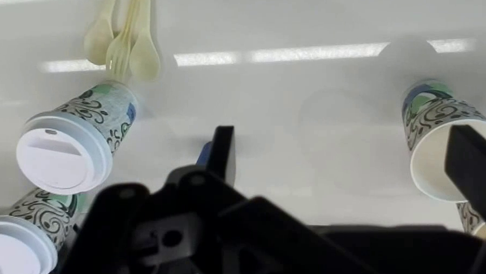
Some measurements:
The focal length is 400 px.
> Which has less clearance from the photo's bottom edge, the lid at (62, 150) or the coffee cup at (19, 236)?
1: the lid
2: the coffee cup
2
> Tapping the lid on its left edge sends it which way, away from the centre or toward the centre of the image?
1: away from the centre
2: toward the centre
2
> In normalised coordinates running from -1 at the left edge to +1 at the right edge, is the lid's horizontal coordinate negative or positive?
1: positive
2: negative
2
